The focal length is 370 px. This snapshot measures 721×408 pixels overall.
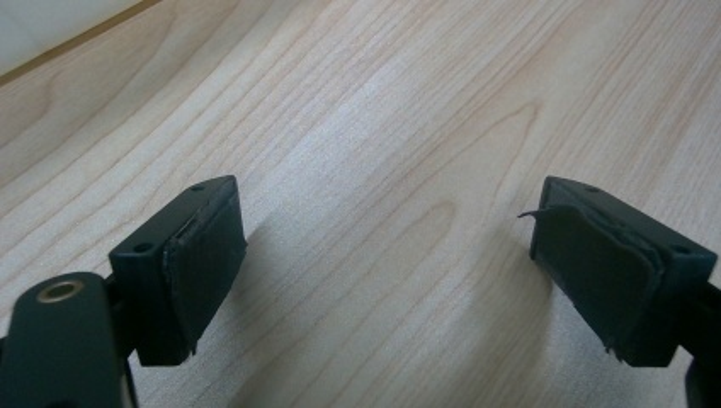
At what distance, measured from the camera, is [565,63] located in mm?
131

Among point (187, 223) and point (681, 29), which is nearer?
point (187, 223)

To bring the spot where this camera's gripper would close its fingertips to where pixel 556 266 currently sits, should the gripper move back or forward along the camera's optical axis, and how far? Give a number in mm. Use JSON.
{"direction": "back", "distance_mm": 30}

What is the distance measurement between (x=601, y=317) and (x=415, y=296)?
4.2cm

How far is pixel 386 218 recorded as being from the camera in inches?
4.16

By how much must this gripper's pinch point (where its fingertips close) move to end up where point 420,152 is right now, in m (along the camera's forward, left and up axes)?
(0.003, -0.009, 0.018)

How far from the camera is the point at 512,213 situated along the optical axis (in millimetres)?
106

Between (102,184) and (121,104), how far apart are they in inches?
1.18

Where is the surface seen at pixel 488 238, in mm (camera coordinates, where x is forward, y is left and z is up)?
(103, -36, -10)

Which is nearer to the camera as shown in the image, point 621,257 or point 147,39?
point 621,257

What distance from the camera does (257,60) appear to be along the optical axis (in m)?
0.130

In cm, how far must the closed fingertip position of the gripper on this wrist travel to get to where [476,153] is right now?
3.2

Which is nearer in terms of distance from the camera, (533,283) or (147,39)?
(533,283)

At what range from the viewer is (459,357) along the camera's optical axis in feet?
0.297

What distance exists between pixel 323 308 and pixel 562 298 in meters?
0.062

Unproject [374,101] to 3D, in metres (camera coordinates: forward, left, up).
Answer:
(0.123, -0.005, 0.034)

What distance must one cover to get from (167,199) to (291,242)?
0.040 metres

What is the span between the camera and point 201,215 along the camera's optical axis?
7.2 cm

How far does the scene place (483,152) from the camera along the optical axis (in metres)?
0.115

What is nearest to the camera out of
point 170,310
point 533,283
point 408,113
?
point 170,310

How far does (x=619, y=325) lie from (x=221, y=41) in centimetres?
14.4

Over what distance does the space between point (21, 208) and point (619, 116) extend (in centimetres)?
18.7

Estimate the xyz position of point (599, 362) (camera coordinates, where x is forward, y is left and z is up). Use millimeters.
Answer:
(90, -59, -39)

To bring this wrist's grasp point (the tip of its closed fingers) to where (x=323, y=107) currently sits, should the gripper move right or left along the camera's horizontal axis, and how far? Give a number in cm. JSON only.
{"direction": "left", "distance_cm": 2.2}

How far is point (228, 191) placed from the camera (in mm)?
84

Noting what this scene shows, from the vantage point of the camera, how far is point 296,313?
9.5cm

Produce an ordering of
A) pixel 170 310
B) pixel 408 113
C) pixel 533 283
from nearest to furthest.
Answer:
pixel 170 310 < pixel 533 283 < pixel 408 113
